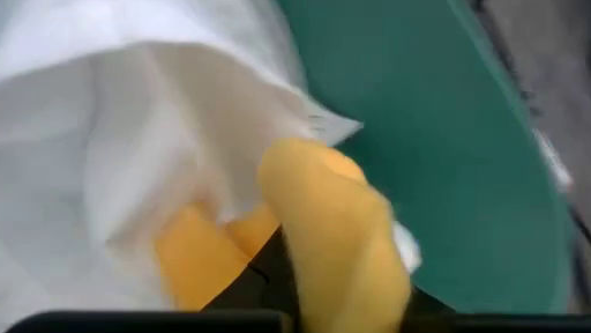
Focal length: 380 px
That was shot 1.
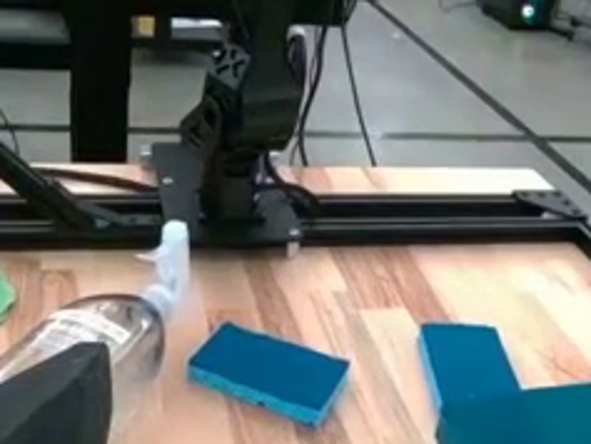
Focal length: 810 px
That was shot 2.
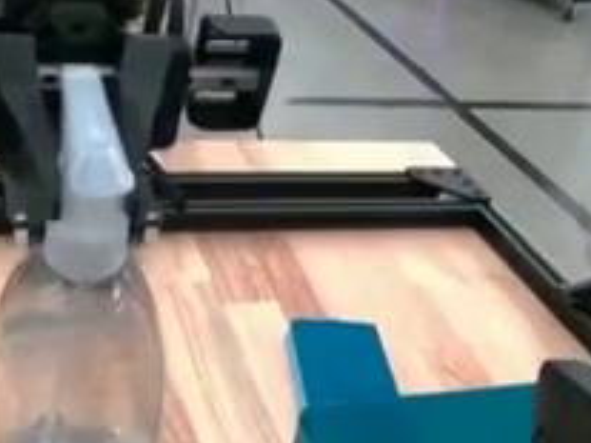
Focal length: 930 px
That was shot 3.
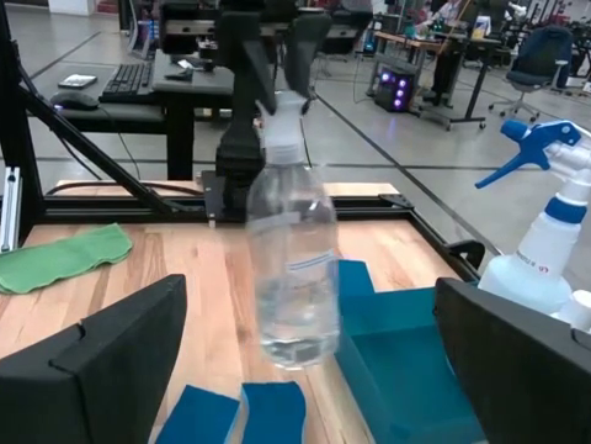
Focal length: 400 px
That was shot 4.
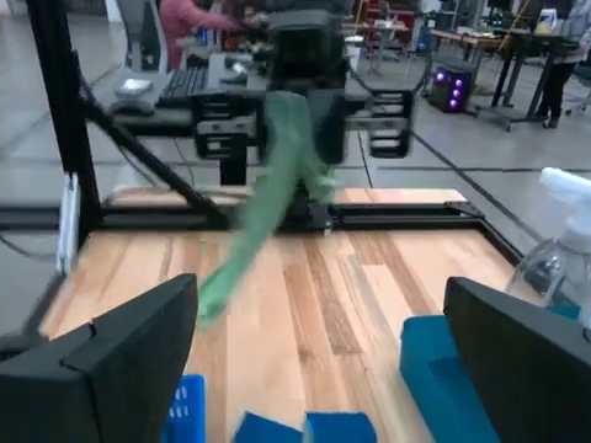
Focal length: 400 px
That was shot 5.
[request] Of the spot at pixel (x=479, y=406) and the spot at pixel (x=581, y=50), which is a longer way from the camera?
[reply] spot at pixel (x=581, y=50)
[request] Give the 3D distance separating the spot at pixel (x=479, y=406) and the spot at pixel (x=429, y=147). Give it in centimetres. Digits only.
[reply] 369.4
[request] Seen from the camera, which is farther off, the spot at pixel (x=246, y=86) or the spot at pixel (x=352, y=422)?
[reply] spot at pixel (x=246, y=86)
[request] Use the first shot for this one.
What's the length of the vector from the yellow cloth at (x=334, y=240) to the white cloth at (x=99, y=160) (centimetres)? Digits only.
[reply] 7.8
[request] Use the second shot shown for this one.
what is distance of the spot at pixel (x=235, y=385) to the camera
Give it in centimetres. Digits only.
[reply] 58.2
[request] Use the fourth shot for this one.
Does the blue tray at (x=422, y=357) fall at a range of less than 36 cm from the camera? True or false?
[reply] false
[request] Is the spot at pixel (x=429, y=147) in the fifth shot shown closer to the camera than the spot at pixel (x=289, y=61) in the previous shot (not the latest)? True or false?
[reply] false
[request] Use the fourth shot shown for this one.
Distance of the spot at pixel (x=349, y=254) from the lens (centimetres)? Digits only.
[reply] 73.4
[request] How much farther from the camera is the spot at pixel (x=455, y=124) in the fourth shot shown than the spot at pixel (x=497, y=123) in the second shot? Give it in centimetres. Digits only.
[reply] 135.2
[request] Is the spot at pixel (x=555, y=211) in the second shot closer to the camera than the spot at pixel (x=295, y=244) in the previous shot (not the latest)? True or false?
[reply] false
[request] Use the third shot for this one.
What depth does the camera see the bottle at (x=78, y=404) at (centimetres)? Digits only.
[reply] 38.1
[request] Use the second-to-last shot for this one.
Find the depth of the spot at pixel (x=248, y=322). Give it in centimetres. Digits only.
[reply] 55.2
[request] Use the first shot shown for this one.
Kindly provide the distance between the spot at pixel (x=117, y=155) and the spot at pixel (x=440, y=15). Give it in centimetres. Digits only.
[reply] 12.5
